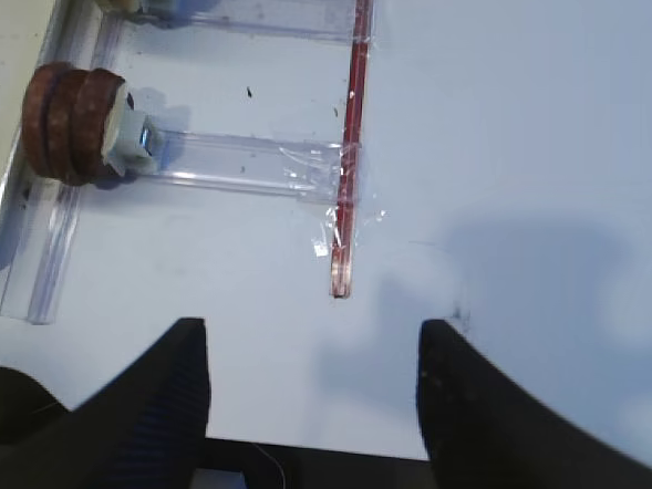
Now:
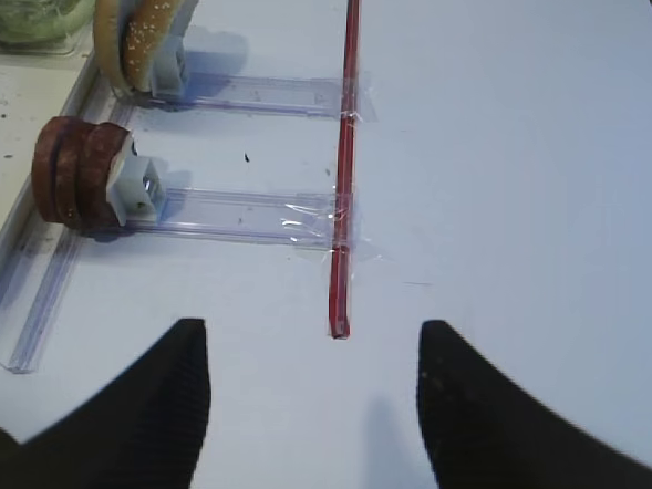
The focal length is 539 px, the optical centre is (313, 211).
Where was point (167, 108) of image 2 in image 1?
[160, 25]
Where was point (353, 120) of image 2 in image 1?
[367, 47]
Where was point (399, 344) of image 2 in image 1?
[396, 306]
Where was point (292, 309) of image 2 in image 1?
[295, 267]
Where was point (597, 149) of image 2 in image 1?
[627, 91]
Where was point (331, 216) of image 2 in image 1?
[337, 168]
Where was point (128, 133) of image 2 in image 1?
[121, 81]
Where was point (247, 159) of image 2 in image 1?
[249, 94]
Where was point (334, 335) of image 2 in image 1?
[336, 295]
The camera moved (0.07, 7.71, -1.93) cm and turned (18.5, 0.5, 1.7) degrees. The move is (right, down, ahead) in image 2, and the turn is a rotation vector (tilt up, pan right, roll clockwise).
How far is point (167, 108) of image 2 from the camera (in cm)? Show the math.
Same point in image 1: (160, 25)
Lens distortion: small
Without the rotation = (160, 25) rotated by (-18.5, -0.5, -1.7) degrees = (161, 210)
Shift in y = 210 - 108 = 102 px
Pixels from centre = 210 - 211 = -1 px
Depth = (focal length × move down - pixels from centre × move ahead) / shift = (539 × 7.71 - (-1) × (-1.93)) / 102 = (4155.69 - 1.93) / 102 = 4153.76 / 102 = 40.7 cm
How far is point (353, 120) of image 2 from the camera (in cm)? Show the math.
Same point in image 1: (367, 47)
Lens distortion: small
Without the rotation = (367, 47) rotated by (-18.5, -0.5, -1.7) degrees = (358, 224)
Shift in y = 224 - 120 = 104 px
Pixels from centre = 224 - 211 = 13 px
Depth = (focal length × move down - pixels from centre × move ahead) / shift = (539 × 7.71 - 13 × (-1.93)) / 104 = (4155.69 - (-25.09)) / 104 = 4180.78 / 104 = 40.2 cm
